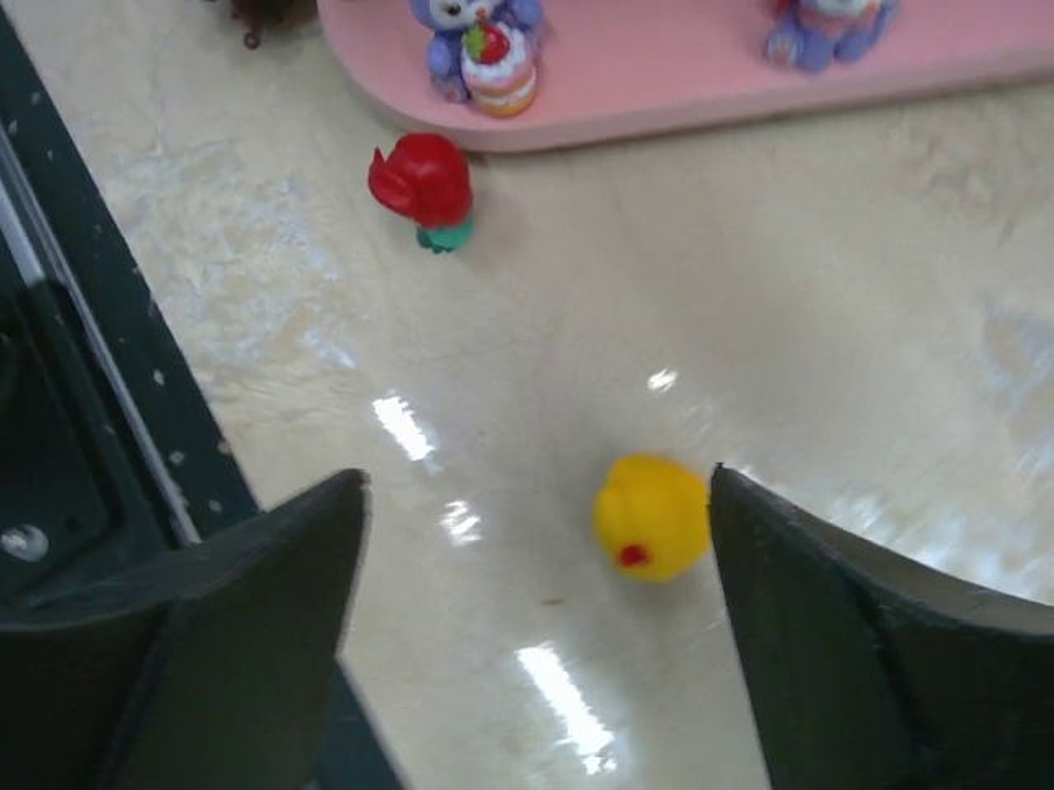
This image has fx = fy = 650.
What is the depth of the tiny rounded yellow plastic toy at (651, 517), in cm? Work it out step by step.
Actual size ≈ 3.7 cm
Edges: (651, 455), (651, 581)
Size in the image = 581 − 455 = 126 px
Depth = focal length × actual size ÷ size in the image = 650 × 3.7 ÷ 126 = 19.1 cm
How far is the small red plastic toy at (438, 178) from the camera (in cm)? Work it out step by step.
Actual size ≈ 3.2 cm
Edges: (400, 217), (462, 155)
Size in the image = √((462 − 400)² + (217 − 155)²) = 88 px
Depth = focal length × actual size ÷ size in the image = 650 × 3.2 ÷ 88 = 23.6 cm
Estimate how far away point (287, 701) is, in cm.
10.5
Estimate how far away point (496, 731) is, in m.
0.227
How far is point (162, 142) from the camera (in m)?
0.309
